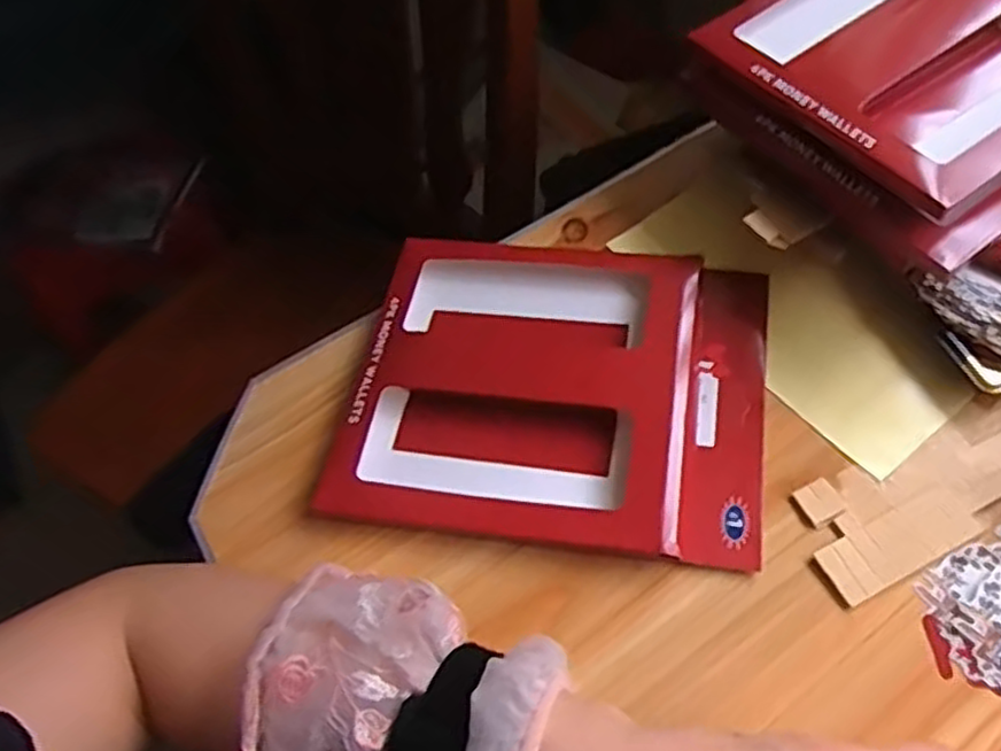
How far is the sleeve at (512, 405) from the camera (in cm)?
45.3
